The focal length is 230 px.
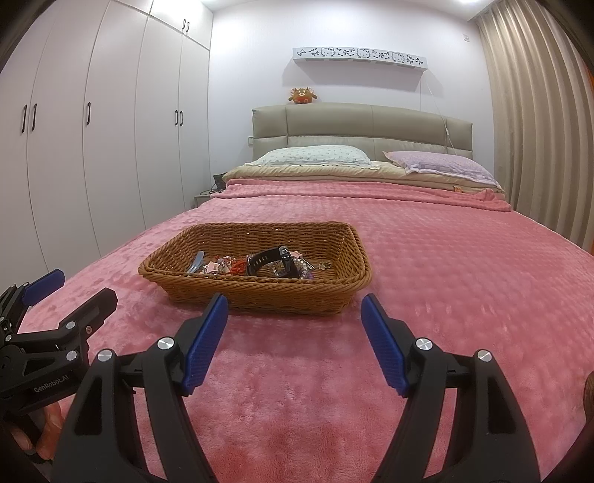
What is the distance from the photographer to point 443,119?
1413 millimetres

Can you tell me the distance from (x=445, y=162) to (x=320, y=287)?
52.33 inches

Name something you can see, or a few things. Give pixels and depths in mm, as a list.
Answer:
- watch (268, 258): 314 mm

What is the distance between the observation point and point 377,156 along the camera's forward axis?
152.9cm

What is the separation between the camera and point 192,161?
173.9cm

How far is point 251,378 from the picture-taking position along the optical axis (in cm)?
17.6

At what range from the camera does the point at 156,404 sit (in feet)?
0.14

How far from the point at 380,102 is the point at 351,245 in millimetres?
1872

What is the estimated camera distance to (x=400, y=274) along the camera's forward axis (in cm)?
33.4

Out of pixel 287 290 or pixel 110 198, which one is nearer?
pixel 287 290

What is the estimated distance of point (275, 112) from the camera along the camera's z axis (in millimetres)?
1613

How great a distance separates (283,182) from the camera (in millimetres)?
1175

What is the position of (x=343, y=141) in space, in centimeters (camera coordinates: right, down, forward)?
(35.4, -75.1, 158.2)

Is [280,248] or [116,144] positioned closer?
[280,248]

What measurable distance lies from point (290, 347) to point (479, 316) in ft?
0.80

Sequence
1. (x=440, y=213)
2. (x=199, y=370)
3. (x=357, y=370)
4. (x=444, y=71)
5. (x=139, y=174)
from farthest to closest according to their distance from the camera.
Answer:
(x=444, y=71)
(x=139, y=174)
(x=440, y=213)
(x=357, y=370)
(x=199, y=370)

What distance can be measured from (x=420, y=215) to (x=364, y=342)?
617 millimetres

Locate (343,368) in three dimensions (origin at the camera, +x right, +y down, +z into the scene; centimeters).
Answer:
(4.3, 11.6, 18.3)
